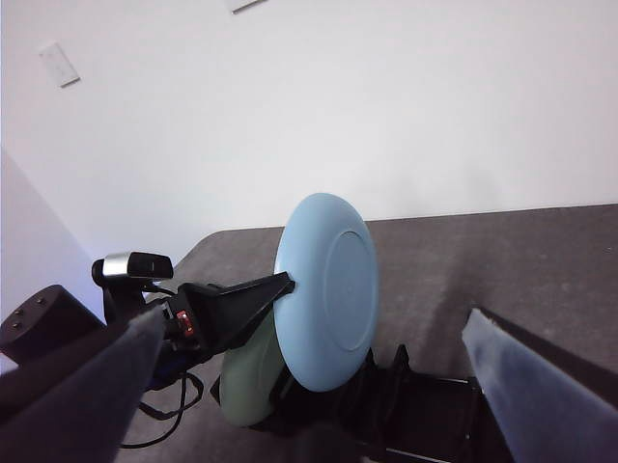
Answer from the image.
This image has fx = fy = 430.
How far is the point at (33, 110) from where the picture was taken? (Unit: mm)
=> Approximately 1189mm
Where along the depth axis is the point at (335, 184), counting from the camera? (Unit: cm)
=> Approximately 94.3cm
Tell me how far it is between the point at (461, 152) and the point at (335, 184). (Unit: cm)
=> Approximately 27.2cm
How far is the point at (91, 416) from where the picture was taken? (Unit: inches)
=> Approximately 3.6in
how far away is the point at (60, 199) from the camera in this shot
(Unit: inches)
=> Approximately 55.0in
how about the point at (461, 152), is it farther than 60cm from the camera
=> Yes
